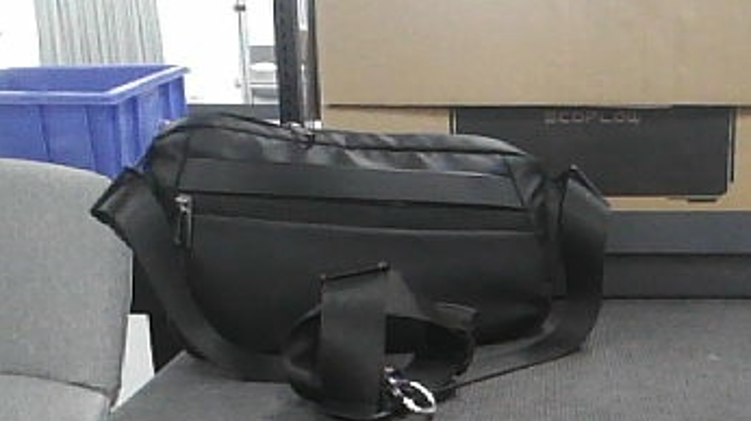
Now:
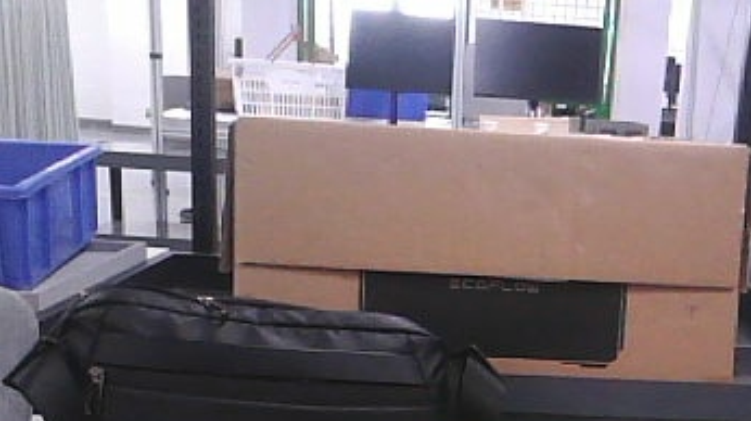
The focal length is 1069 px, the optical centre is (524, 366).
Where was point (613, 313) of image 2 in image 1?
[721, 141]
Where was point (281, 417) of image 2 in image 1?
[374, 241]
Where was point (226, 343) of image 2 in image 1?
[314, 164]
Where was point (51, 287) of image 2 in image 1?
hidden
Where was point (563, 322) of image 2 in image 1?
[668, 154]
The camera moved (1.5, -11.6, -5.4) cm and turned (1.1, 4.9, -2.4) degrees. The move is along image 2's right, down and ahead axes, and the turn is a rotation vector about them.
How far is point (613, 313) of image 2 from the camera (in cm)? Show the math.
Same point in image 1: (721, 141)
Lens distortion: small
With the camera's turn undone = (721, 141) rotated by (-1.1, -4.9, 2.4) degrees = (636, 171)
Parallax in y = 171 − 313 = -142 px
Pixels from centre = 171 − 366 = -195 px
Depth = (focal length × move down − pixels from centre × move ahead) ÷ parallax = (1069 × (-11.6) − (-195) × (-5.4)) ÷ (-142) = (-12400.4 − 1053) ÷ (-142) = -13453.4 ÷ (-142) = 94.7 cm
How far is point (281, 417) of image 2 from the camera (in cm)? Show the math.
Same point in image 1: (374, 241)
Lens distortion: small
With the camera's turn undone = (374, 241) rotated by (-1.1, -4.9, 2.4) degrees = (285, 252)
Parallax in y = 252 − 417 = -165 px
Pixels from centre = 252 − 366 = -114 px
Depth = (focal length × move down − pixels from centre × move ahead) ÷ parallax = (1069 × (-11.6) − (-114) × (-5.4)) ÷ (-165) = (-12400.4 − 615.6) ÷ (-165) = -13016 ÷ (-165) = 78.9 cm
